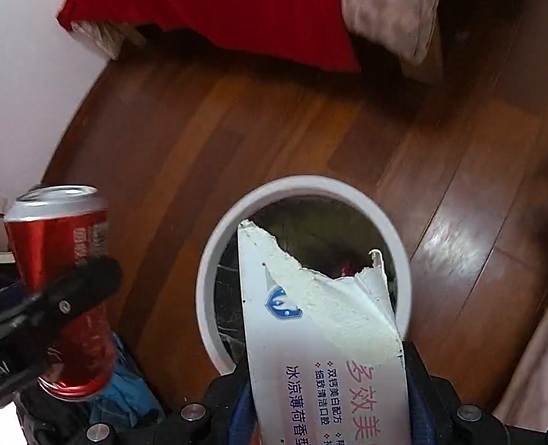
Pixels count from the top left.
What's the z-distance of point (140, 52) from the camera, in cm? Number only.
131.1
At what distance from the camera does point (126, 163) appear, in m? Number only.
1.036
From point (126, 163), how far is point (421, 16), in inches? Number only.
37.9
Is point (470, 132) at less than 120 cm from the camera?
yes
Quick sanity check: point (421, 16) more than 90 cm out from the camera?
no
